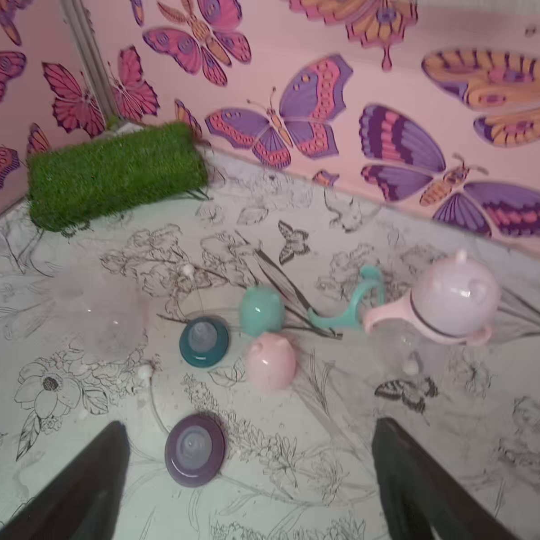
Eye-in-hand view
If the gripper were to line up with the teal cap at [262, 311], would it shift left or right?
Right, that's it.
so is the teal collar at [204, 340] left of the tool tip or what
Yes.
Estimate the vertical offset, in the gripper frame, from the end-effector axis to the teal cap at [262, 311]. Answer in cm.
In gripper coordinates, the vertical correction needed to align with the teal cap at [262, 311] is 15.0 cm down.
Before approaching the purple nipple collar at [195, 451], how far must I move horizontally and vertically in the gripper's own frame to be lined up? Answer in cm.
In the gripper's frame, pointing the fingers straight at the purple nipple collar at [195, 451] calls for a shift of 6.1 cm left and 23.1 cm down.
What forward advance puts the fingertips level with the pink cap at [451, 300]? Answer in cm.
Looks like 17.3 cm.
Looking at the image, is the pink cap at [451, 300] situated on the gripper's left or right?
Pretty sure it's right.
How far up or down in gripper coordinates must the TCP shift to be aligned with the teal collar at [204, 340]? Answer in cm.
The up/down move of the end effector in its own frame that lines it up with the teal collar at [204, 340] is 17.7 cm down.
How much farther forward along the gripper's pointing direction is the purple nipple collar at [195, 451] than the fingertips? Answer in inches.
It's 5.9 in.
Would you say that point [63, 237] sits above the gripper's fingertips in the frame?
Yes.
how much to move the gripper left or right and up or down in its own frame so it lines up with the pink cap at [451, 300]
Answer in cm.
In the gripper's own frame, pointing the fingers straight at the pink cap at [451, 300] calls for a shift of 18.2 cm right and 6.2 cm down.
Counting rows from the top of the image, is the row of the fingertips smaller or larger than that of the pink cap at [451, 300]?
The row number is larger for the fingertips.
